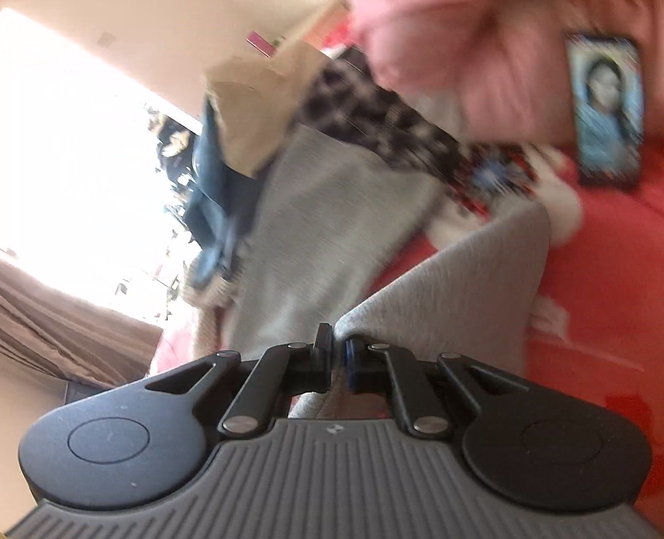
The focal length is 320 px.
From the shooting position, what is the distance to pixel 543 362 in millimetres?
230

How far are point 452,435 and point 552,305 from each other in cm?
25.9

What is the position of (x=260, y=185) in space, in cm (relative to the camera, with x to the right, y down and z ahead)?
(-10.8, -12.8, 47.0)

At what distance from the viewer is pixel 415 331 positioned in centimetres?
12.8

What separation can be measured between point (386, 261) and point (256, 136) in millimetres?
276

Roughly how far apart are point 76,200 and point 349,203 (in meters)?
3.281

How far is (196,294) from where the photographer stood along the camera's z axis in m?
0.641

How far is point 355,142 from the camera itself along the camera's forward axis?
1.423 feet

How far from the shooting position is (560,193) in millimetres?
264

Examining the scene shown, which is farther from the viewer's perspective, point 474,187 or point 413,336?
point 474,187

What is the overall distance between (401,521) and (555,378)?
10.40 inches

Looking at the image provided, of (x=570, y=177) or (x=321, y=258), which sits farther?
(x=321, y=258)

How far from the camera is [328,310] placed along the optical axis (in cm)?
43.1

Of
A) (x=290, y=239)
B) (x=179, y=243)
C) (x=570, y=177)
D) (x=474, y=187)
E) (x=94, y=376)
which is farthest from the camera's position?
(x=179, y=243)

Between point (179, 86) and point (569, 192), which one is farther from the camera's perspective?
point (179, 86)

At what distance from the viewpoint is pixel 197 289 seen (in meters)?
0.642

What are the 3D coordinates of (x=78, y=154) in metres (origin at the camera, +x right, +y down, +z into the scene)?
(-2.458, -1.140, 2.255)

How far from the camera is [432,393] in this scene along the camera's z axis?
0.069 meters

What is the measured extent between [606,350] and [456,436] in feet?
0.813

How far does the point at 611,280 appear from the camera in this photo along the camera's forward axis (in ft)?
0.678

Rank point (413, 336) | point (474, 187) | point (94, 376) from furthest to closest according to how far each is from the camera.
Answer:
point (94, 376), point (474, 187), point (413, 336)

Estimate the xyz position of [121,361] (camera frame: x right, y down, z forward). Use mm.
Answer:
(-1224, 518, 1517)

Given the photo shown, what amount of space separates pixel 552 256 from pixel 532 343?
0.287ft
